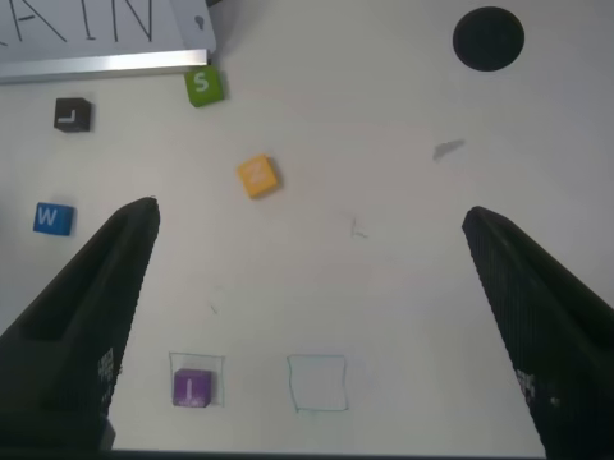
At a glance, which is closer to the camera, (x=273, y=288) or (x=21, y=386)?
(x=21, y=386)

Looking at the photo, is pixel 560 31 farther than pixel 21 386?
Yes

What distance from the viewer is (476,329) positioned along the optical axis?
14.02 inches

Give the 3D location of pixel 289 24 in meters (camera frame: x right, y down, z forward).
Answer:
(-0.017, -0.193, 0.392)

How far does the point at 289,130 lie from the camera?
384 millimetres

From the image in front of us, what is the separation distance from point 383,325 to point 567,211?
0.589 ft

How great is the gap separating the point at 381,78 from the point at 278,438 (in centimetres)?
33.4

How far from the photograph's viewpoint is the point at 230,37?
0.396 meters

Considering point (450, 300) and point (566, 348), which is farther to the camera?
point (450, 300)

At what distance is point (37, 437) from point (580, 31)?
1.511 feet

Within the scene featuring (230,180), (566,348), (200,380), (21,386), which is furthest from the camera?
(230,180)

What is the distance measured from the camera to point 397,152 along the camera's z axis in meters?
0.374

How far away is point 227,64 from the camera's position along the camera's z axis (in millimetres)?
394

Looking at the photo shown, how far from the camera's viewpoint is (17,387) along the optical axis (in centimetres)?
6.5

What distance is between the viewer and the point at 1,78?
0.399 meters

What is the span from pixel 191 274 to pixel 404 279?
0.631 feet

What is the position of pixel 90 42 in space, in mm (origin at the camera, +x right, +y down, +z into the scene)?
(-204, -177, 378)

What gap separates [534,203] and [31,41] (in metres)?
0.481

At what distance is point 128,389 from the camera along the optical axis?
0.375m

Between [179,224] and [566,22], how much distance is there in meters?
0.384

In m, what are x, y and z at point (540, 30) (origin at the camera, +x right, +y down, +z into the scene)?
(0.201, -0.173, 0.373)

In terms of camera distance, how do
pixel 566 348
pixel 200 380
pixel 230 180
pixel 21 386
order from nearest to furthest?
1. pixel 21 386
2. pixel 566 348
3. pixel 200 380
4. pixel 230 180

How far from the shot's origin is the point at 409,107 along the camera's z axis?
376 mm
